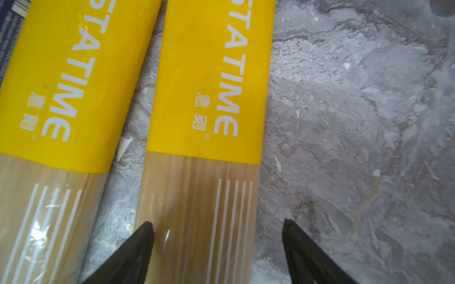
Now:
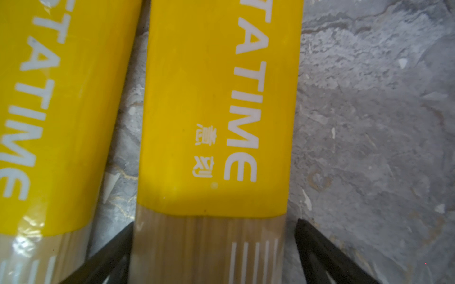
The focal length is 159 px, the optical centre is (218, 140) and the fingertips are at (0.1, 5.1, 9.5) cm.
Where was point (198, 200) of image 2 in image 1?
[194, 146]
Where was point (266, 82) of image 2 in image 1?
[246, 68]
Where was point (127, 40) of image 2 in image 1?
[146, 37]
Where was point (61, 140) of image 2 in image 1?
[96, 101]
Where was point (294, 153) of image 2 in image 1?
[268, 127]
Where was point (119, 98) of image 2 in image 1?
[136, 79]
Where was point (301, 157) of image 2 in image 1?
[273, 130]
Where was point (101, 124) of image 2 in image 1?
[124, 95]
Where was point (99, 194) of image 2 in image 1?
[115, 154]
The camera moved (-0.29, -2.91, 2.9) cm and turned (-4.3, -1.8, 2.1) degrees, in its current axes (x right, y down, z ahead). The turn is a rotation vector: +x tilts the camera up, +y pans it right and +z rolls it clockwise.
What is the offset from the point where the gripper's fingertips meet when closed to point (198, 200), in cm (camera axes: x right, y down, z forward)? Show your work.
In image 1: (194, 146)
Lens distortion: small
Without the rotation = (194, 146) rotated by (4.3, 1.8, -2.1) degrees = (199, 135)
Parallax in y = 135 − 200 = -65 px
Pixels from centre = 135 − 140 = -5 px
Depth = (focal length × move down − pixels from centre × move ahead) / parallax = (159 × (-2.91) − (-5) × 2.9) / (-65) = (-462.69 − (-14.5)) / (-65) = -448.19 / (-65) = 6.9 cm
Right of the camera ≈ -0.9 cm
Down from the camera ≈ 2.4 cm
From the fingertips = (right, down, depth) − fingertips = (-0.9, 2.4, 6.9) − (0.1, 5.1, 9.5) = (-1.0, -2.7, -2.6) cm
Between the fingers? no
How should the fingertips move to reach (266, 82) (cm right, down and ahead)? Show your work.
In image 1: (246, 68)
Lens distortion: small, but non-square pixels can throw off triangulation
Depth ≈ 7.7 cm
Right of the camera ≈ 2.4 cm
Down from the camera ≈ -2.6 cm
From the fingertips = (right, down, depth) − fingertips = (2.4, -2.6, 7.7) − (0.1, 5.1, 9.5) = (2.3, -7.7, -1.8) cm
Between the fingers? no
